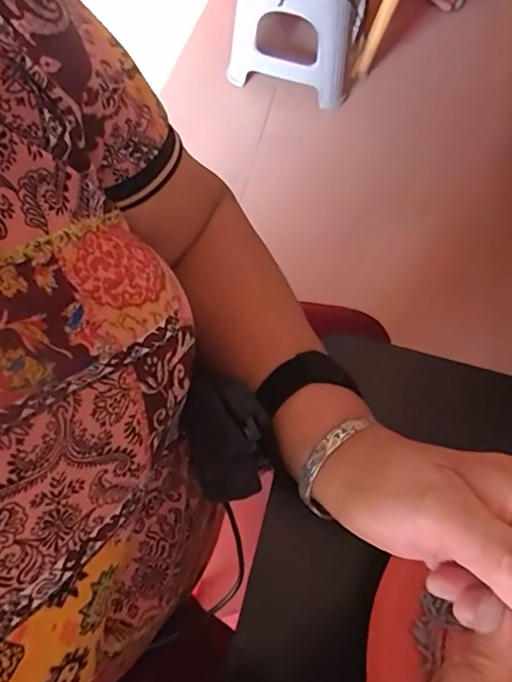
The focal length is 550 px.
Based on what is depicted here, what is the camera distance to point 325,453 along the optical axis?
265 millimetres

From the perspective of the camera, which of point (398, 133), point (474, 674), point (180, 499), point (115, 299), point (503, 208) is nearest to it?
point (474, 674)

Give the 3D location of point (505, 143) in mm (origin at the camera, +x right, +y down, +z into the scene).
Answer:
(669, -530, 1421)

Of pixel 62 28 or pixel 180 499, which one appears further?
pixel 180 499

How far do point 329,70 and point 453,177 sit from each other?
49.6cm

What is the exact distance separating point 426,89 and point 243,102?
549mm

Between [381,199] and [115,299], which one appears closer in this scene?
[115,299]

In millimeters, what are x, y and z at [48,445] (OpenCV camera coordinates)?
(-82, 40, 221)

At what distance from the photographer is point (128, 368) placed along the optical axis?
0.820ft

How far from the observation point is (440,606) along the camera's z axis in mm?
313

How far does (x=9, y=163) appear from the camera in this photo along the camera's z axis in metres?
0.202

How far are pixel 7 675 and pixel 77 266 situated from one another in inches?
6.16

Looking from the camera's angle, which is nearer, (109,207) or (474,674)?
(474,674)

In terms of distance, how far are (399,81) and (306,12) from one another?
1.803 ft

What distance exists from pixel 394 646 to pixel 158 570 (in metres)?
0.135

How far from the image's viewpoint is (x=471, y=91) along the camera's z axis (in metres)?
1.521

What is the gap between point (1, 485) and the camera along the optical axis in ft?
0.679

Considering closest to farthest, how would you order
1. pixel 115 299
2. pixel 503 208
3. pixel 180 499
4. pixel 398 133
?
pixel 115 299
pixel 180 499
pixel 503 208
pixel 398 133

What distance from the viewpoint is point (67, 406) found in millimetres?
228

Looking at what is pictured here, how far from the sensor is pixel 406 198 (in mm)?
1591

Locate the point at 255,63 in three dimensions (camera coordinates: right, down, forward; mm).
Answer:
(-2, -696, 1313)

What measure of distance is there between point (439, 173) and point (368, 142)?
24.3 centimetres

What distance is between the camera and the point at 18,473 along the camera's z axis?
8.34 inches
